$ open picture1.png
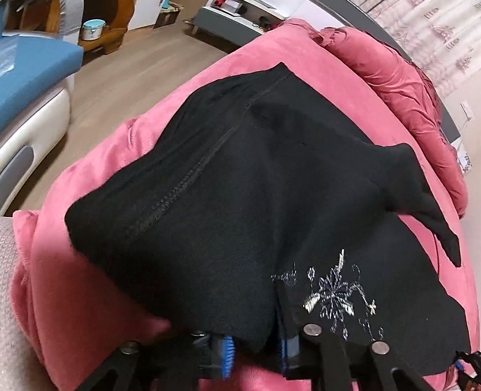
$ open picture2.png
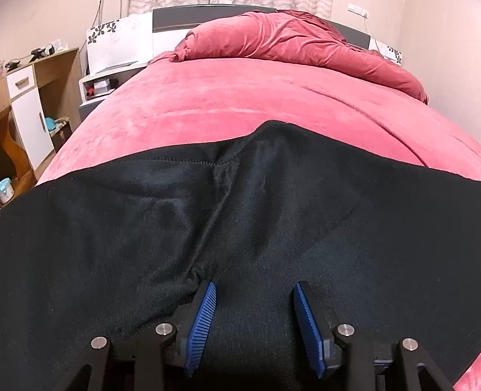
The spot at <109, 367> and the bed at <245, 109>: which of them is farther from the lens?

the bed at <245, 109>

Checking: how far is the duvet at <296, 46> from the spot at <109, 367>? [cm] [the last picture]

roughly 125 cm

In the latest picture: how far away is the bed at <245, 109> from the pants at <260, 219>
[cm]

roughly 23 cm

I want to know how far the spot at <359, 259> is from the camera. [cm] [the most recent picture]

roughly 12 cm

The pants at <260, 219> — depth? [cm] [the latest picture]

roughly 14 cm

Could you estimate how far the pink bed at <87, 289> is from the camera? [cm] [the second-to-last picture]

roughly 9 cm

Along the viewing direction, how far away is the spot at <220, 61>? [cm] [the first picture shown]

roughly 32 cm

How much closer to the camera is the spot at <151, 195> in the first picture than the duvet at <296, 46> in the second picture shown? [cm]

84 cm

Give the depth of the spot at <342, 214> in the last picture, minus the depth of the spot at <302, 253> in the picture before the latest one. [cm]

3 cm

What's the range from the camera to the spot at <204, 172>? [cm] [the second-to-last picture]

roughly 11 cm

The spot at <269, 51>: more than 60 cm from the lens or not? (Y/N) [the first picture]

N

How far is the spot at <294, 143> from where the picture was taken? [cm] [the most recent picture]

roughly 18 cm

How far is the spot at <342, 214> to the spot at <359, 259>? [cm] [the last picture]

roughly 4 cm

